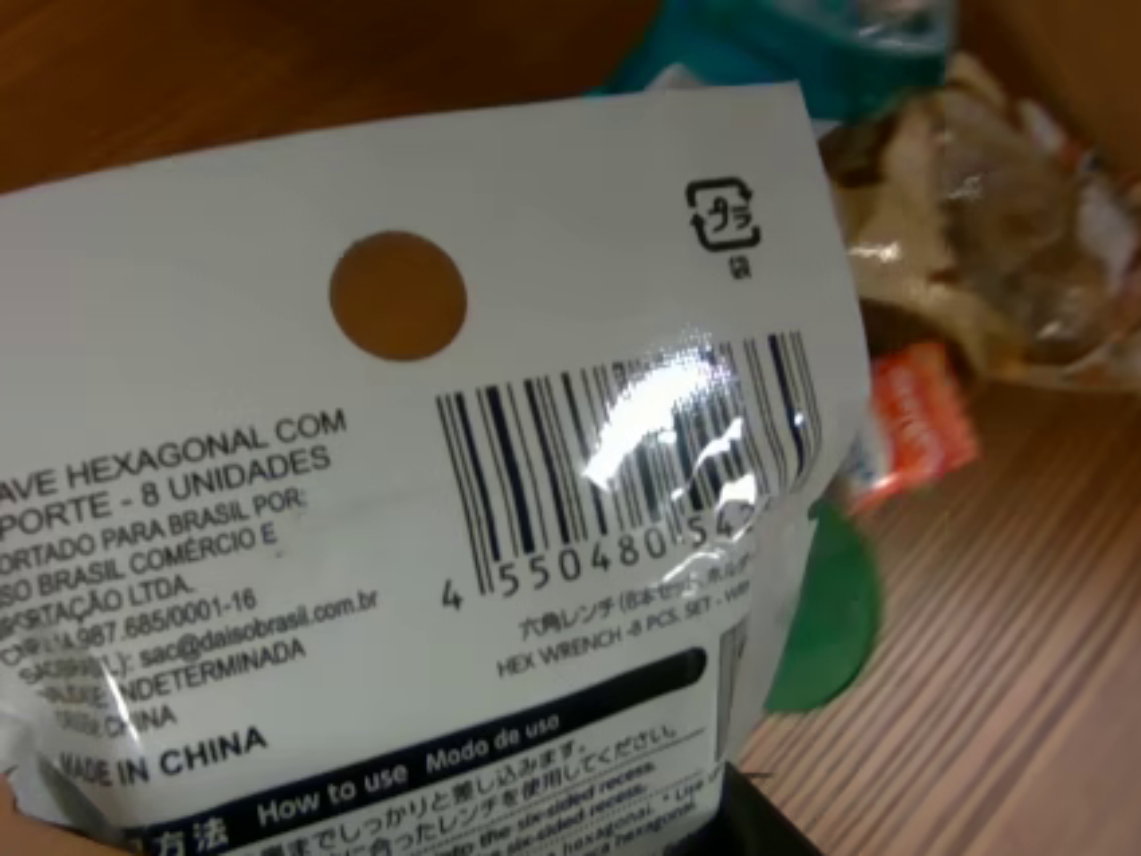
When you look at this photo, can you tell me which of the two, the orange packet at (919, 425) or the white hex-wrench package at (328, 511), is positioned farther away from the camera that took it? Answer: My answer is the orange packet.
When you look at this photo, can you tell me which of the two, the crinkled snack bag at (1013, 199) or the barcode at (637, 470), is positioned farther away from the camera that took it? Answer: My answer is the crinkled snack bag.
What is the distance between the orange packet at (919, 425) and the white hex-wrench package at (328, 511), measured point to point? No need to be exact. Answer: Close to 0.33 m.
